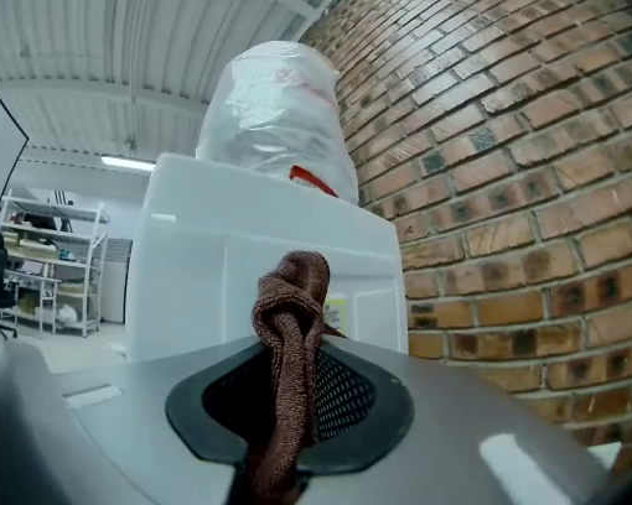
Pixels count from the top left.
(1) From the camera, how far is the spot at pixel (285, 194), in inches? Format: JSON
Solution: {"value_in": 5.4}
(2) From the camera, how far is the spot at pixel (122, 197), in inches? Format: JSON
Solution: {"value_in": 93.2}
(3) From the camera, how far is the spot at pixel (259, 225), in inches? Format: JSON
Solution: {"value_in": 4.6}
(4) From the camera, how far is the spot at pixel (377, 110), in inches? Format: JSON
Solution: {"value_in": 17.6}
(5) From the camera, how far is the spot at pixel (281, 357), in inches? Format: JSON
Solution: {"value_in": 3.1}
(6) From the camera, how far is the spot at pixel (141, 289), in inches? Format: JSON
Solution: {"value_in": 2.6}
